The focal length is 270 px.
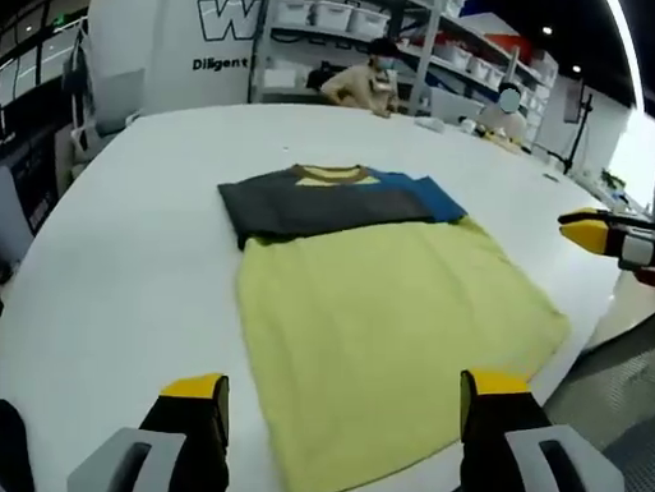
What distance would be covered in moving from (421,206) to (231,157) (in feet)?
1.165

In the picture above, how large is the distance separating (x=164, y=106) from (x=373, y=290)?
8.775ft

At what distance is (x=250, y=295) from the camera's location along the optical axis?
0.754 feet

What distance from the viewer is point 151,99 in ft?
6.009

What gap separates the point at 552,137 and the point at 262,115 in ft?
16.876

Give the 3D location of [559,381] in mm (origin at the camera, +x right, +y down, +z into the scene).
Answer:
(238, 140, 175)

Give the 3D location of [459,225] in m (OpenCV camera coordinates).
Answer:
(0.202, -0.033, 0.384)

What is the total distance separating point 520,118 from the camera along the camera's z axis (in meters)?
1.469

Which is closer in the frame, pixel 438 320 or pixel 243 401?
pixel 243 401

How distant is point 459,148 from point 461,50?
7.772 ft

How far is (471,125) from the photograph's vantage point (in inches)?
47.30

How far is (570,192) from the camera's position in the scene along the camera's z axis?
87.2 centimetres

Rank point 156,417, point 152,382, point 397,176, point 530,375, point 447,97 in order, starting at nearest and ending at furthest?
1. point 156,417
2. point 152,382
3. point 530,375
4. point 397,176
5. point 447,97

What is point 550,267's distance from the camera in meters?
0.336

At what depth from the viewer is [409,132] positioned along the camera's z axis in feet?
2.888

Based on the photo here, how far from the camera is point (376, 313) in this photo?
23.4cm

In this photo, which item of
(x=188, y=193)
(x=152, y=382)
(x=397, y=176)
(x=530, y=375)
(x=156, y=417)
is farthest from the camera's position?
(x=397, y=176)

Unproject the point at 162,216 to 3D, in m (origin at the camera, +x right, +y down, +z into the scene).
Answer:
(-0.217, -0.040, 0.309)

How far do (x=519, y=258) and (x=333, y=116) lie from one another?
30.35 inches

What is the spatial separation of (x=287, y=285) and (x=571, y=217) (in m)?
0.293

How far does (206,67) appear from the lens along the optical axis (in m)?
1.912

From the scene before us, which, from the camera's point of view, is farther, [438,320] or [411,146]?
[411,146]

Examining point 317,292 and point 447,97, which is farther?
point 447,97
